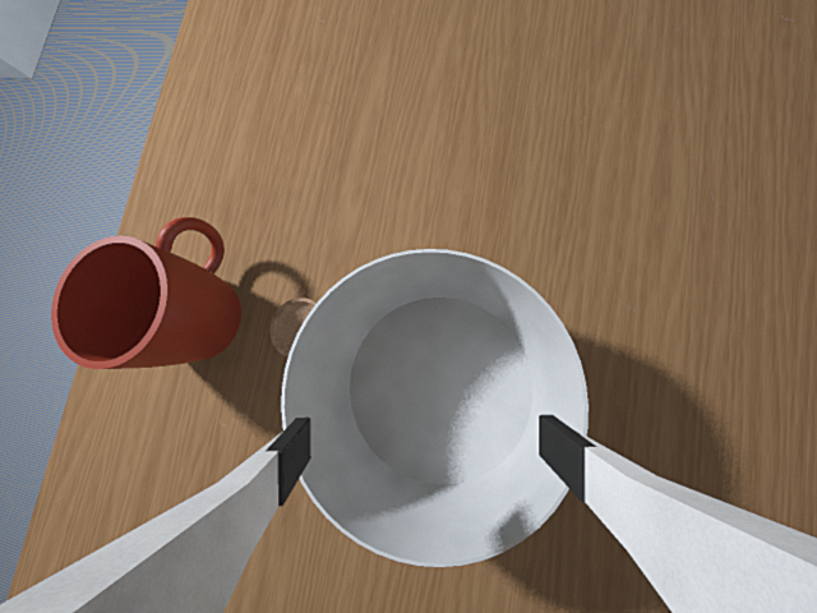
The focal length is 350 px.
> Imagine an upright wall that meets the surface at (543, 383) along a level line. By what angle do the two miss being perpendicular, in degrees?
81°
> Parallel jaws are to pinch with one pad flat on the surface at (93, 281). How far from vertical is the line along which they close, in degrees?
89°
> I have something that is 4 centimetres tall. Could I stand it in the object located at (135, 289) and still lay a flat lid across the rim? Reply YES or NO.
YES
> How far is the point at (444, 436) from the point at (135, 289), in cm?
28 centimetres
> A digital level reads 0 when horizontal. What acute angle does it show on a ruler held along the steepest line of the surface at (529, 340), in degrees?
81°
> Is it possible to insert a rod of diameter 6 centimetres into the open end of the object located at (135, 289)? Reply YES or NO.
YES
